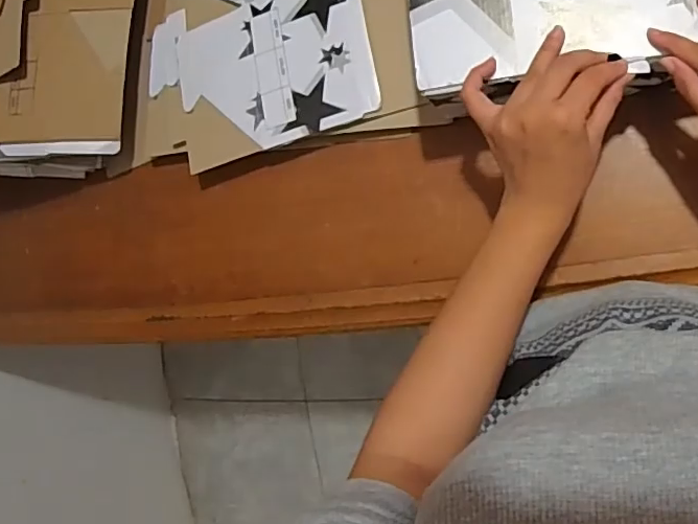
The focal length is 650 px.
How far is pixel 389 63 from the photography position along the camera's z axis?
542 millimetres

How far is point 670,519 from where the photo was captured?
8.01 inches

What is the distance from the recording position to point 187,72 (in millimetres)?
611

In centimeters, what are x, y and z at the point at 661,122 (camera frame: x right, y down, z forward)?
(26.0, -11.9, 48.7)

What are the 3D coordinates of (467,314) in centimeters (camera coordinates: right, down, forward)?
(7.4, 3.3, 40.4)

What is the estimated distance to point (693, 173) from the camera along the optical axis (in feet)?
1.578

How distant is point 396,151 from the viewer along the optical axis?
1.847ft

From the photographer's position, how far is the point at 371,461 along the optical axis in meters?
0.399

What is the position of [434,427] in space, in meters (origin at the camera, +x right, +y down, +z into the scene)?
(0.049, 0.103, 0.396)

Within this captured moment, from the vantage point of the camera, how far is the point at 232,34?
0.590m

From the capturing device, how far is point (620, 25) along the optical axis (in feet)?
1.328

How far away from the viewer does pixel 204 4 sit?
607 millimetres
